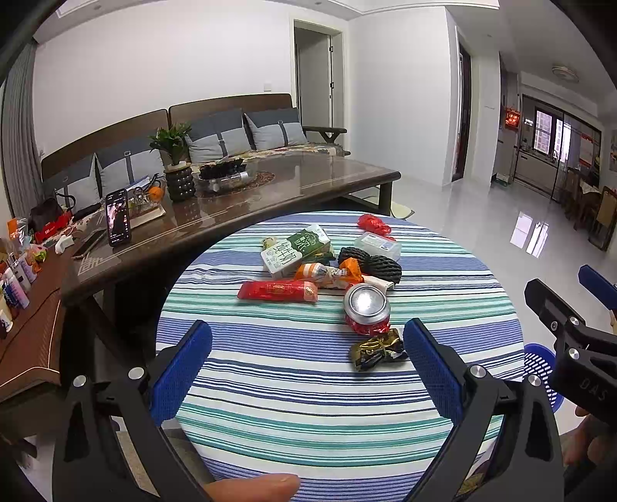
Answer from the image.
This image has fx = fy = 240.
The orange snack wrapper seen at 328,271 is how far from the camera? 38.2 cm
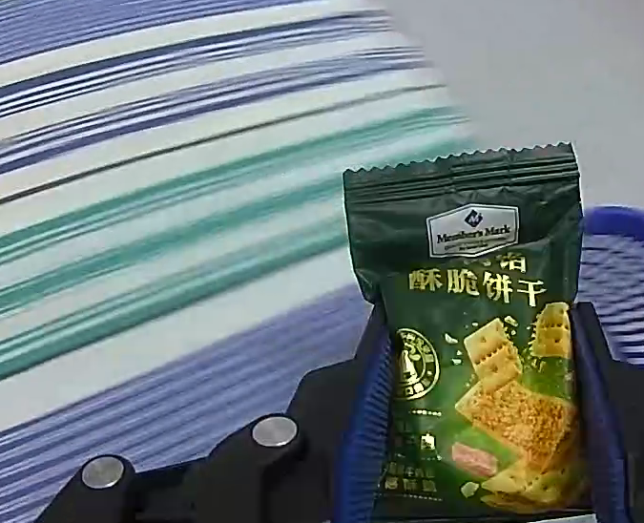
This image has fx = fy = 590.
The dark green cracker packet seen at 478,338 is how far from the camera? 10.9 cm
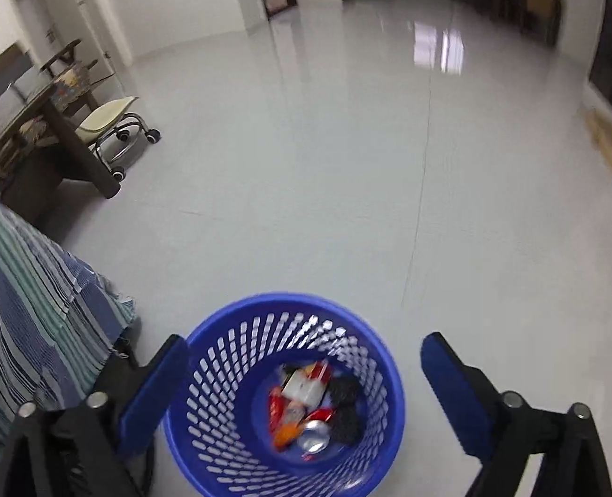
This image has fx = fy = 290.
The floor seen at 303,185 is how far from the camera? 53.7 cm
